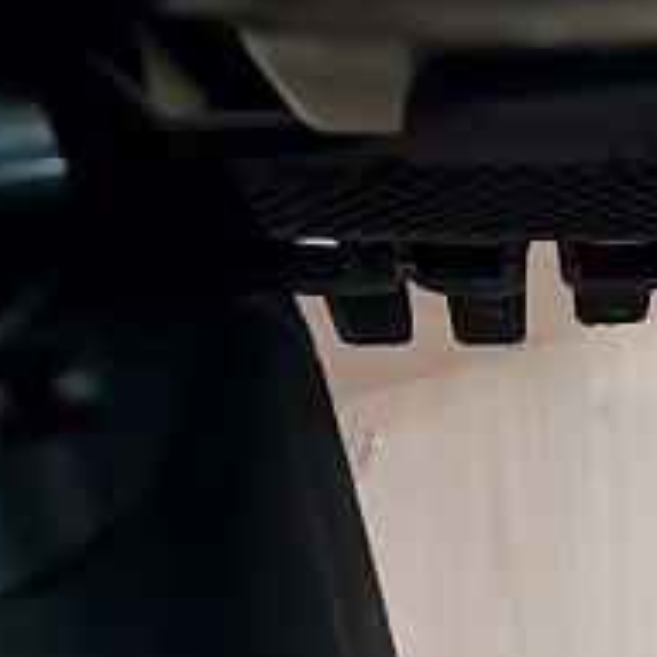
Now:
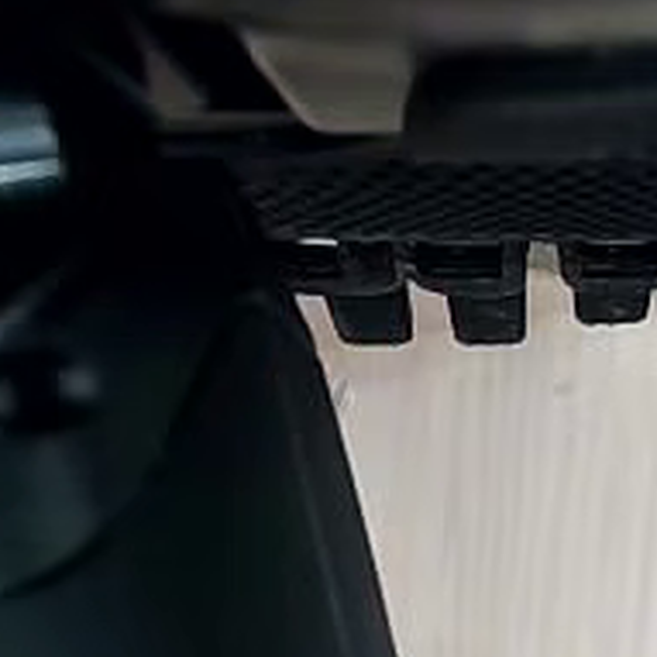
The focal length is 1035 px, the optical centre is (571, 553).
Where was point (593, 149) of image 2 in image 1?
on the gripper
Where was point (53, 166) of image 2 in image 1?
on the gripper
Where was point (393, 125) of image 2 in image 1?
on the gripper
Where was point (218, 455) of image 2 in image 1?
on the gripper
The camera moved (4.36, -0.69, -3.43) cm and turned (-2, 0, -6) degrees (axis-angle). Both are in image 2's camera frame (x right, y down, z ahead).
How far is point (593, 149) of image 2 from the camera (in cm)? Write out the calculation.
In image 1: it moves with the camera, so can't triangulate
Depth by eye ≈ 7.0 cm
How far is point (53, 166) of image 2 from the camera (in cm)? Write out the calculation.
In image 1: it moves with the camera, so can't triangulate
Depth by eye ≈ 4.9 cm
